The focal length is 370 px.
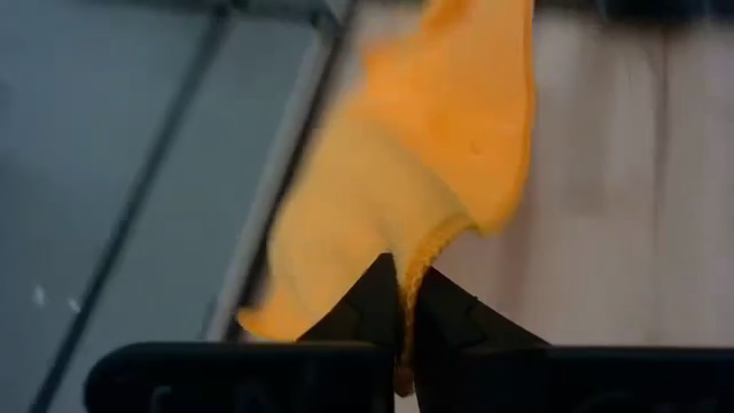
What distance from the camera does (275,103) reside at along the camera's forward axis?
1.678ft

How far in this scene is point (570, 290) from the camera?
0.371 m

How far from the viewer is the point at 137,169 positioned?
0.516 metres

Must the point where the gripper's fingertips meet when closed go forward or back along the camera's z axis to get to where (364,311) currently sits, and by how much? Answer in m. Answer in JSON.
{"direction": "back", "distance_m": 0.040}

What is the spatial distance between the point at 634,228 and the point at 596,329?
114 mm

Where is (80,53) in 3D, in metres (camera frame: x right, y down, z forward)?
(-0.485, -0.263, 0.616)

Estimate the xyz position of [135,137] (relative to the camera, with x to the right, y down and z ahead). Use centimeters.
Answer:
(-34.1, -10.6, 53.7)

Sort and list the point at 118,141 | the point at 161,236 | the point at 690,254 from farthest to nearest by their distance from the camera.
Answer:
the point at 118,141 > the point at 161,236 > the point at 690,254

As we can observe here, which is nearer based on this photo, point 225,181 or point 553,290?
point 553,290

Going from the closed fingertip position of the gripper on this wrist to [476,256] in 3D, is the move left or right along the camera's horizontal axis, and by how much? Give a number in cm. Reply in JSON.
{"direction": "right", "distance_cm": 10.5}

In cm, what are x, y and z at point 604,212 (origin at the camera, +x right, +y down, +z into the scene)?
(25.0, 0.3, 39.1)

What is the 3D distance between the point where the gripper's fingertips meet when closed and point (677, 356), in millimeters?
77

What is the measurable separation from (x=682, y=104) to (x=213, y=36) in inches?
25.15

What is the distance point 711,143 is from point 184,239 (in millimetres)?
616

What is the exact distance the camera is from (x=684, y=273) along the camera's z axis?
360 millimetres

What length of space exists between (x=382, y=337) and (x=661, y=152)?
47.4cm

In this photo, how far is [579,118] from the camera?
431 mm

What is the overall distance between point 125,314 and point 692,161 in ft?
2.193

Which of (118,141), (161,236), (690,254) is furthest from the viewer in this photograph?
(118,141)

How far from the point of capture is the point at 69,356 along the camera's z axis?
0.443 metres

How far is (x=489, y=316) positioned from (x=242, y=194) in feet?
1.461

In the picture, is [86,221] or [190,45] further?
[190,45]

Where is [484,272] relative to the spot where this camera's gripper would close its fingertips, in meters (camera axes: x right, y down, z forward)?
(0.111, 0.047, 0.281)

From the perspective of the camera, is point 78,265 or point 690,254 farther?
point 78,265

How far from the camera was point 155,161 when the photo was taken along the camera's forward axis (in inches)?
20.28

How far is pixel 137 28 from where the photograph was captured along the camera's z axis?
0.614 metres

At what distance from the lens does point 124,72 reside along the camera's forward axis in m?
0.584
